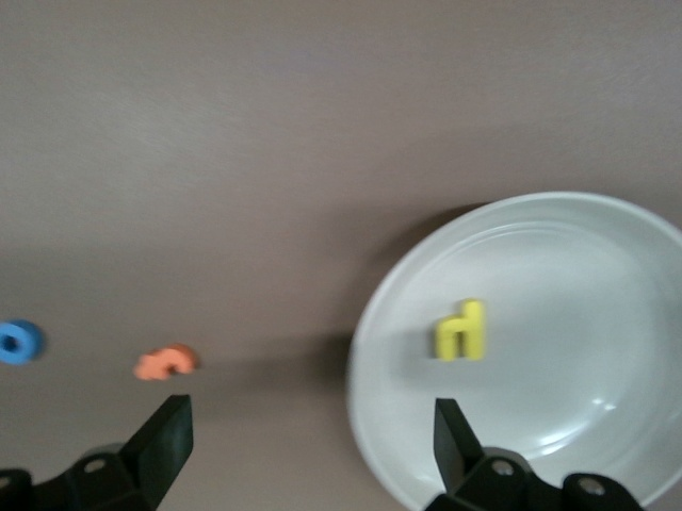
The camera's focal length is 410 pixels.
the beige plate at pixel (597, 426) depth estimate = 0.243 m
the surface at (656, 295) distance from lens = 0.219 m
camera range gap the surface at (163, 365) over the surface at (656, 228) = 0.036 m
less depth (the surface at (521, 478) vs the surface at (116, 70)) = the surface at (521, 478)
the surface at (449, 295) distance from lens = 0.226 m
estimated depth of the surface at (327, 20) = 0.203 m
